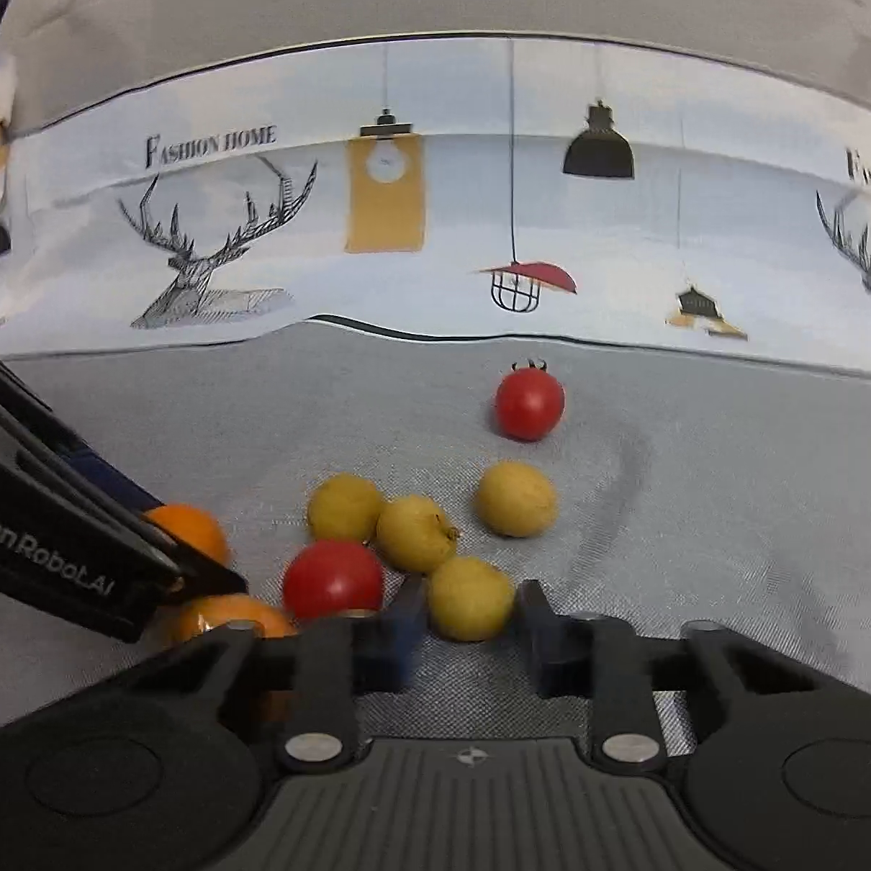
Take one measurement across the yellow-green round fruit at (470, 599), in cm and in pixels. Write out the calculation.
Real span ≈ 2.2 cm
Edges: (470, 557), (470, 641)
Span in pixels = 641 - 557 = 84 px
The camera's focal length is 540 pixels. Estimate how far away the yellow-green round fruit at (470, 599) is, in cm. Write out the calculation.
Distance = focal length * real span / span in pixels = 540 * 2.2 / 84 = 14.1 cm
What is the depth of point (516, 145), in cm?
35.9
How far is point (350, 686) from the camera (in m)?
0.074
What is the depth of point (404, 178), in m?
0.373
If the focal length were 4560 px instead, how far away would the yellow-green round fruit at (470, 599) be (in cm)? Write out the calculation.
Distance = focal length * real span / span in pixels = 4560 * 2.2 / 84 = 119.4 cm
